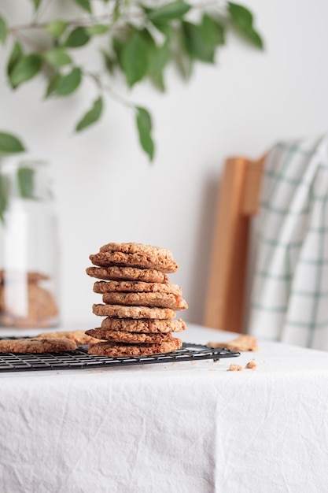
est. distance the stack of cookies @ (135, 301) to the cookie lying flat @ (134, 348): 0.036 meters
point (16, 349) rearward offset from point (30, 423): 0.132 meters
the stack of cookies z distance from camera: 0.780 meters
